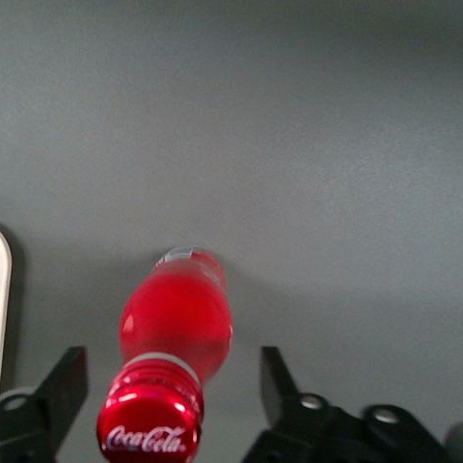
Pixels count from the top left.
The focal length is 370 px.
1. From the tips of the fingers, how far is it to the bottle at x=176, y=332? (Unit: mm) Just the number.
21
